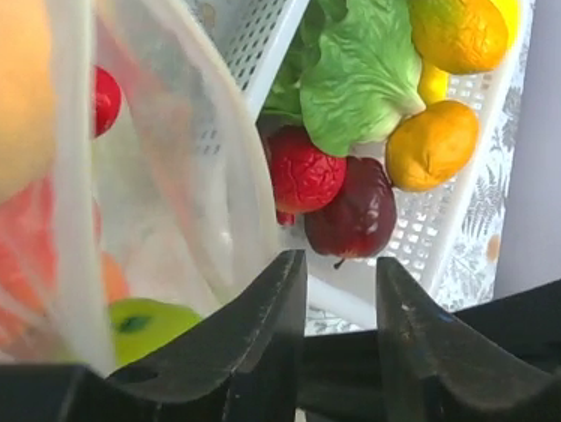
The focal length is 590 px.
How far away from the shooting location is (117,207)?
0.389 metres

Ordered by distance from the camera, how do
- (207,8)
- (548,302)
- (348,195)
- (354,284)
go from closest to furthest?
(548,302) < (207,8) < (348,195) < (354,284)

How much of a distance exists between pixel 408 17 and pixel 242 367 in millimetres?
367

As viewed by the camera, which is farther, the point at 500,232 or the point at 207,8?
the point at 500,232

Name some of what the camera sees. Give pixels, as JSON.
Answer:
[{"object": "clear film", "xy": [162, 131]}]

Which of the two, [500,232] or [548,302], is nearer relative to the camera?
[548,302]

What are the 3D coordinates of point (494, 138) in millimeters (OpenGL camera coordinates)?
(284, 96, -756)

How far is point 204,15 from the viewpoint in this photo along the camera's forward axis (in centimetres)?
40.9

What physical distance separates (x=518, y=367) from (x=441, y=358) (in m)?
0.010

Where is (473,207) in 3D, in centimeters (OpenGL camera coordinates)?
(25.0, 0.4, -74.3)

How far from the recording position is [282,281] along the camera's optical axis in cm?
12.0

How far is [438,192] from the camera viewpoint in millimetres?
505

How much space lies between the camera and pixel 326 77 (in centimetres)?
36.8

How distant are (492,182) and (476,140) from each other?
1.038ft

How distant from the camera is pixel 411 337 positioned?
0.292 feet

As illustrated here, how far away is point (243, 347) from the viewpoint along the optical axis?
8.6 centimetres

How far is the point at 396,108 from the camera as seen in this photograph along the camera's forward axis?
0.441m

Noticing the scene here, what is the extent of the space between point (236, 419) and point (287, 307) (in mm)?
49
